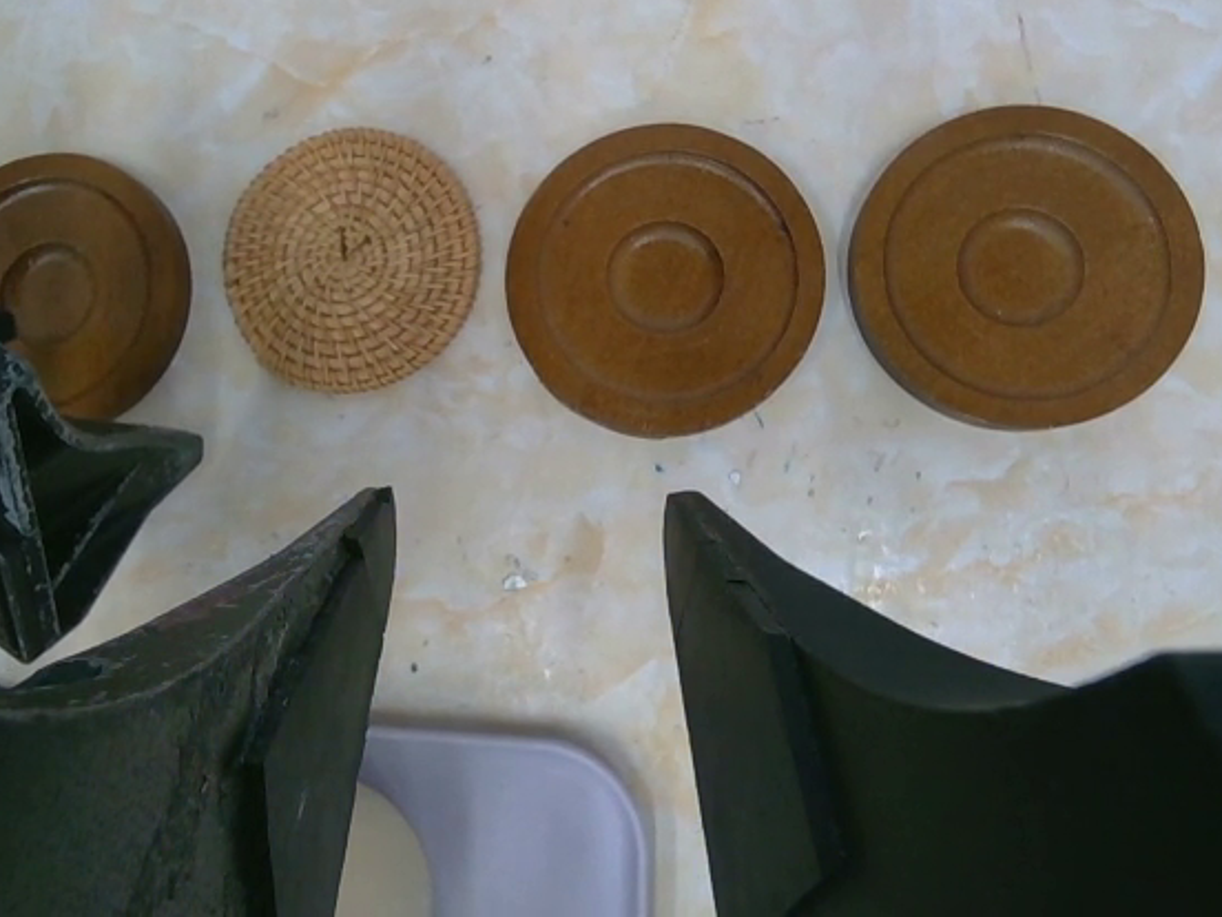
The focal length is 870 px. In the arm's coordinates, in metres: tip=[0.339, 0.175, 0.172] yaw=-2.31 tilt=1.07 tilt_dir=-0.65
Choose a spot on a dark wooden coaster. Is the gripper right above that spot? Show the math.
Dark wooden coaster: at (1026, 275)
Where the gripper would land: (598, 534)
Gap right in the image ≈ 0.144 m
Gap up in the image ≈ 0.085 m
Image right, in the arm's axes = (cos(yaw), sin(yaw)) = (cos(-2.31), sin(-2.31)) = (-0.674, -0.739)
Image up, in the arm's axes = (-sin(yaw), cos(yaw)) = (0.739, -0.674)
Move = gap right * image right + gap up * image up = 0.144 * (-0.674, -0.739) + 0.085 * (0.739, -0.674) = (-0.034, -0.164) m
Target = tip + move = (0.339, 0.175) + (-0.034, -0.164) = (0.305, 0.011) m
Distance to move = sqrt((-0.034)^2 + (-0.164)^2) = 0.167 m
Lined up (within 0.02 m)? 0.167 >= 0.02, so no
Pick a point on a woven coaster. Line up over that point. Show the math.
Woven coaster: at (353, 258)
Where the gripper would land: (598, 534)
Gap right in the image ≈ -0.089 m
Gap up in the image ≈ 0.099 m
Image right, in the arm's axes = (cos(yaw), sin(yaw)) = (cos(-2.31), sin(-2.31)) = (-0.674, -0.739)
Image up, in the arm's axes = (-sin(yaw), cos(yaw)) = (0.739, -0.674)
Move = gap right * image right + gap up * image up = -0.089 * (-0.674, -0.739) + 0.099 * (0.739, -0.674) = (0.133, -0.001) m
Target = tip + move = (0.339, 0.175) + (0.133, -0.001) = (0.472, 0.174) m
Distance to move = sqrt(0.133^2 + (-0.001)^2) = 0.133 m
Lined up before moving (within 0.02 m)? 0.133 >= 0.02, so no
